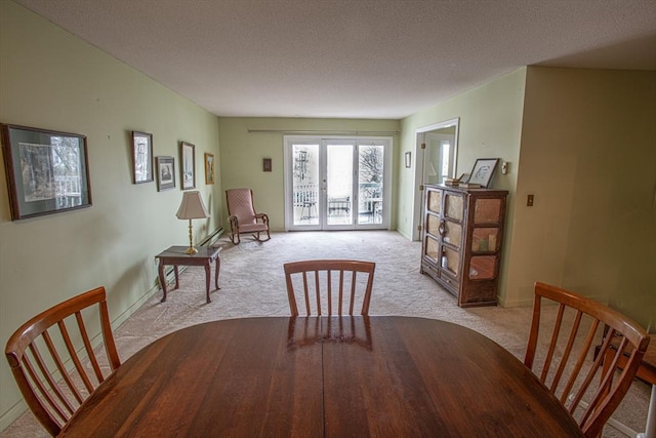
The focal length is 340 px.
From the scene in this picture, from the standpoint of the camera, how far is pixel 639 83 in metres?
3.20

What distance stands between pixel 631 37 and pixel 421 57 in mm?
1417

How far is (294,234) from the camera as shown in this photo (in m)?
6.64

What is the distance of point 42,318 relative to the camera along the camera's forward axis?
1088mm

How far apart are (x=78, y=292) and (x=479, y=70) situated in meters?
3.85

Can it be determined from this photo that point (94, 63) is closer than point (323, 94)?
Yes

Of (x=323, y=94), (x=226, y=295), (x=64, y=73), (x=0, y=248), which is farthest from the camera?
(x=323, y=94)

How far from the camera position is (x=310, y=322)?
146 cm

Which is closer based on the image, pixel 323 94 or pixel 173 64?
pixel 173 64

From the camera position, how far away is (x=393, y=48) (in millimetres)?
2602

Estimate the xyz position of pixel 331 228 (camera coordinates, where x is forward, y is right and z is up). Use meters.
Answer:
(7.00, 0.07, -0.19)

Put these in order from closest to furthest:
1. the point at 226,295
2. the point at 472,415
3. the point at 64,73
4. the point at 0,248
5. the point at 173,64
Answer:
1. the point at 472,415
2. the point at 0,248
3. the point at 64,73
4. the point at 173,64
5. the point at 226,295

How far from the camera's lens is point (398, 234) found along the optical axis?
670cm

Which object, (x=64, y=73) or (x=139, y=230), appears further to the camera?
(x=139, y=230)

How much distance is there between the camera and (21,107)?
192 cm

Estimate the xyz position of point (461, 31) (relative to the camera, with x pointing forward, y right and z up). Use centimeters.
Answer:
(226, 90, 126)

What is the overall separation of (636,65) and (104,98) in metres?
4.59

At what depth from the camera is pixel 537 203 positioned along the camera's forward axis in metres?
3.28

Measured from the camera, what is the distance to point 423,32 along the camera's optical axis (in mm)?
2277

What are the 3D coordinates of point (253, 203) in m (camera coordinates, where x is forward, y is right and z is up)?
(6.80, -1.50, 0.31)

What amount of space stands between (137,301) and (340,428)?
308 cm

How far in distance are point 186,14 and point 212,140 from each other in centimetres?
429

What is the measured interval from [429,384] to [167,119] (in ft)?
13.4
